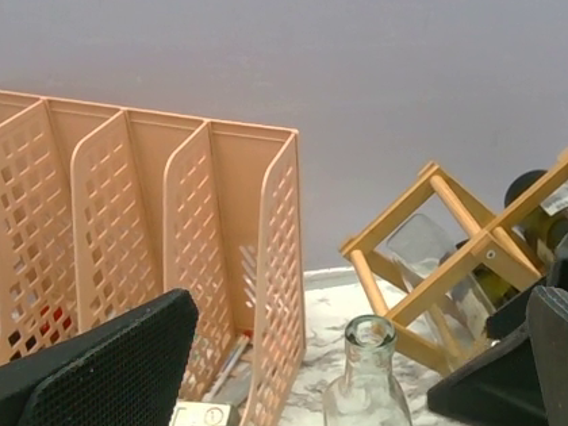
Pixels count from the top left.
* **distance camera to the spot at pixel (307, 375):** 637 millimetres
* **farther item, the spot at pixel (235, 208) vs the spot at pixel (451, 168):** the spot at pixel (451, 168)
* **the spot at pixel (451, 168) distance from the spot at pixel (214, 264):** 322 millimetres
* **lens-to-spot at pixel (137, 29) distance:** 594 millimetres
